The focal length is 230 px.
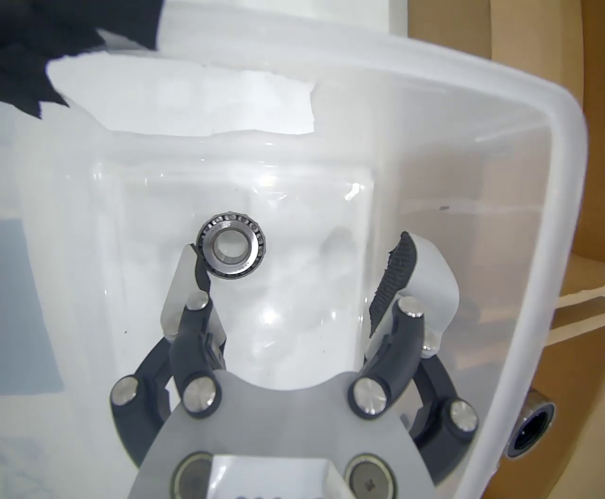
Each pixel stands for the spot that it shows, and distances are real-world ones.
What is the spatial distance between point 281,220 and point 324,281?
0.169 ft

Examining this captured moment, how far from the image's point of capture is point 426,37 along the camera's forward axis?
0.388 ft

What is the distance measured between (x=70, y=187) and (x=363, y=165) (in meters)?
0.17

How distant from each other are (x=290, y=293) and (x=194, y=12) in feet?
0.46

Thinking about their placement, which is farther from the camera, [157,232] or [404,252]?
[157,232]

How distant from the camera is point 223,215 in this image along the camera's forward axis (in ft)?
0.43

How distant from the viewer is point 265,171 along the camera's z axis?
0.14 m

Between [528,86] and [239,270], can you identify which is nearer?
[528,86]

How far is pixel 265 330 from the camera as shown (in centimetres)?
15.6

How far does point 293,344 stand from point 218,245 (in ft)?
0.29

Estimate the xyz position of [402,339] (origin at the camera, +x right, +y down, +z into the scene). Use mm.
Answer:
(34, 32, 70)

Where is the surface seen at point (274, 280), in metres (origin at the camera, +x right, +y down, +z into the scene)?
(-0.014, 0.027, 0.150)

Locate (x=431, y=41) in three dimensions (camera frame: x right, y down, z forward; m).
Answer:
(0.075, -0.110, 0.115)

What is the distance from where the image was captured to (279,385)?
0.545 ft

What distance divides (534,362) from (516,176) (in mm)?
68

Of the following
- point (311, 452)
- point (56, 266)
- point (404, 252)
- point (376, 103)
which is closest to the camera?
point (311, 452)

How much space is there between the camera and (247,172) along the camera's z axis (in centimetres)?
13.5

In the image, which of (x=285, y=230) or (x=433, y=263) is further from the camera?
(x=285, y=230)

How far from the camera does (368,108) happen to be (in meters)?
0.07

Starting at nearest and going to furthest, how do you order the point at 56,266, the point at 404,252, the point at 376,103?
the point at 376,103
the point at 404,252
the point at 56,266

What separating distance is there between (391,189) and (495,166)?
6.5cm

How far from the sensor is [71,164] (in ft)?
0.38

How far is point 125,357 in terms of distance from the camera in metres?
0.14
